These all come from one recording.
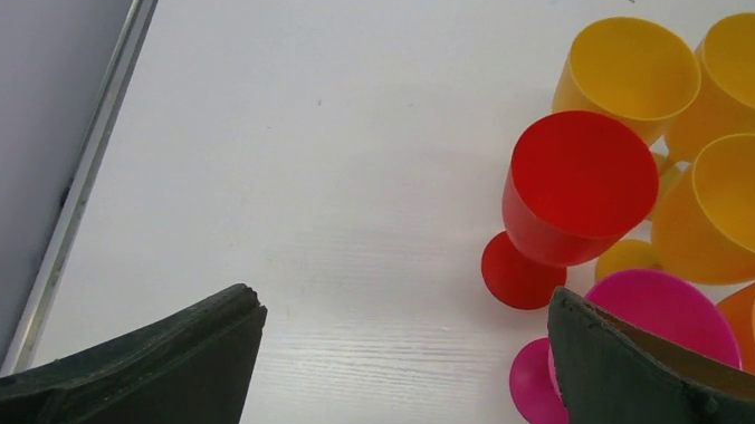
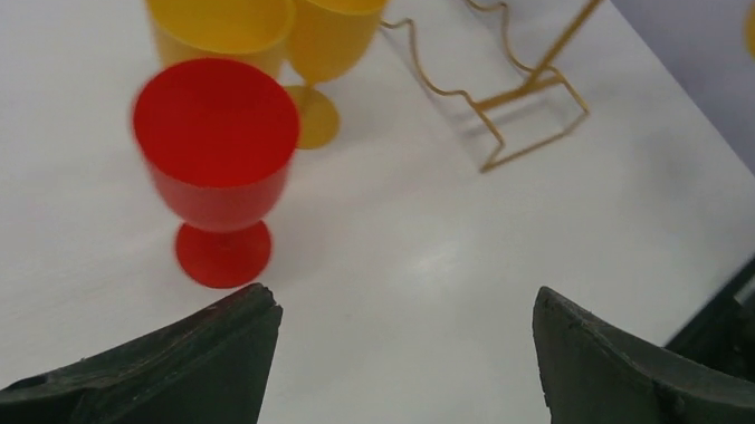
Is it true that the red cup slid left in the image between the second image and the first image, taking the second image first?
no
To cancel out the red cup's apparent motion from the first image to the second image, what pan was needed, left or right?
left
